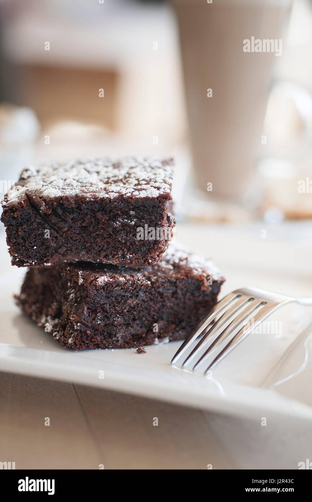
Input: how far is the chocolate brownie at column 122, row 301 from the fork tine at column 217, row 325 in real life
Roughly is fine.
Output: ~36 mm
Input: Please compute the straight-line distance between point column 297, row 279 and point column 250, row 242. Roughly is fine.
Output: ~34 mm
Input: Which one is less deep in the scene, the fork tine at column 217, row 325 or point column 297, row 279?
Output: the fork tine at column 217, row 325
